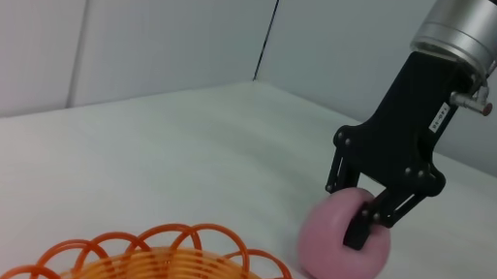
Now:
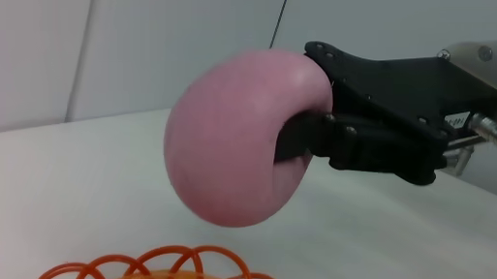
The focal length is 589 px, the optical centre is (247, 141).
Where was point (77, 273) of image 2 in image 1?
[80, 250]
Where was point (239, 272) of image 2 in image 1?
[237, 249]
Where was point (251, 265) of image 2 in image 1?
[248, 243]
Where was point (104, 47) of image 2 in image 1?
[103, 33]
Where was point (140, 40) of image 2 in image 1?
[139, 25]
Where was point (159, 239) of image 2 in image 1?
[159, 219]
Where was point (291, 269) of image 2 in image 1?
[288, 247]
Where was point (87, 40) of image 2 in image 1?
[86, 25]
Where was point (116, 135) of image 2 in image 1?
[117, 119]
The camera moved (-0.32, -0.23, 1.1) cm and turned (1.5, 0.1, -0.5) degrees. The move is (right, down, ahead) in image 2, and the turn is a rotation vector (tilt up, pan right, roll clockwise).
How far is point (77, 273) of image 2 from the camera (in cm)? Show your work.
Same point in image 1: (80, 250)
Lens distortion: small
With the camera's turn undone = (80, 250) rotated by (-1.5, -0.1, 0.5) degrees = (77, 265)
Shift in y = 265 - 273 = -8 px, too small to triangulate
Depth ~ 35.7 cm
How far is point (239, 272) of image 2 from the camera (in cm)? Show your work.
Same point in image 1: (237, 249)
Lens distortion: small
With the camera's turn undone = (237, 249) rotated by (-1.5, -0.1, 0.5) degrees = (235, 265)
Shift in y = 265 - 272 = -7 px, too small to triangulate
Depth ~ 41.3 cm
